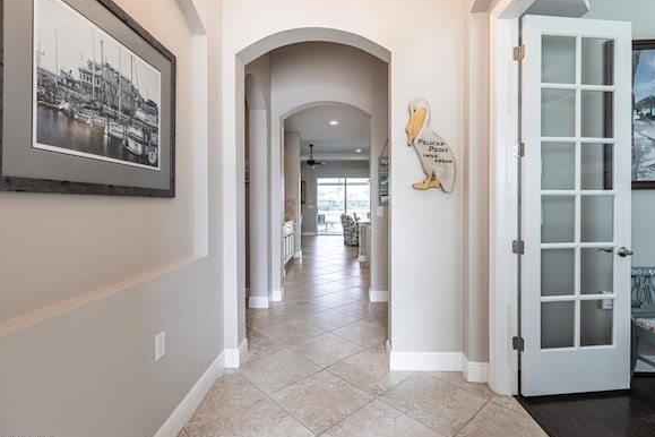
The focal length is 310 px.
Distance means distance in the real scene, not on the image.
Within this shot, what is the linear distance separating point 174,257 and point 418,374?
179 cm

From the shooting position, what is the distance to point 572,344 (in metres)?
1.91

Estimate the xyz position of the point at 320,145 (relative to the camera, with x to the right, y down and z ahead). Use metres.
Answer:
(-0.17, -2.18, 9.14)

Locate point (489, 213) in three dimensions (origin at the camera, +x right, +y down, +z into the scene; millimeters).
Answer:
(1077, -36, 1987)

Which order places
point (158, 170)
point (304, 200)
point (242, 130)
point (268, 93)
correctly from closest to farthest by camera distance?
1. point (158, 170)
2. point (242, 130)
3. point (268, 93)
4. point (304, 200)

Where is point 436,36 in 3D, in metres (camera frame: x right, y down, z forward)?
(0.78, -1.29, 2.14)

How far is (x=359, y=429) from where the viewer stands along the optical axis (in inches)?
64.5

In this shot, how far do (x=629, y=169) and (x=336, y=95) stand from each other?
275cm

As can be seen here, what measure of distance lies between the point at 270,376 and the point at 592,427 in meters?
1.92

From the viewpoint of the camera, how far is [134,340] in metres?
1.33

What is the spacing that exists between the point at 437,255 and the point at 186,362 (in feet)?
5.65

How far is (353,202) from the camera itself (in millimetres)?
12961

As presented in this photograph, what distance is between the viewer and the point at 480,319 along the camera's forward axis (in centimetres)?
205

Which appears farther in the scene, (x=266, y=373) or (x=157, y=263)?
(x=266, y=373)

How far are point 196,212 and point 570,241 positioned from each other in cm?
243

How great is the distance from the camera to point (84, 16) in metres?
1.14

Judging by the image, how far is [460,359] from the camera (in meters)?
2.18

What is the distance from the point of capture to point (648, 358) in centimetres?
211

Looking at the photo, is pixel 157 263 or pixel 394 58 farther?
pixel 394 58

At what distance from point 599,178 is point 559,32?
965 millimetres

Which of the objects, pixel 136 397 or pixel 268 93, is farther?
pixel 268 93

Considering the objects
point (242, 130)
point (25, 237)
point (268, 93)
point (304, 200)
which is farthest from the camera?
point (304, 200)

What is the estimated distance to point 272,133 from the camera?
149 inches
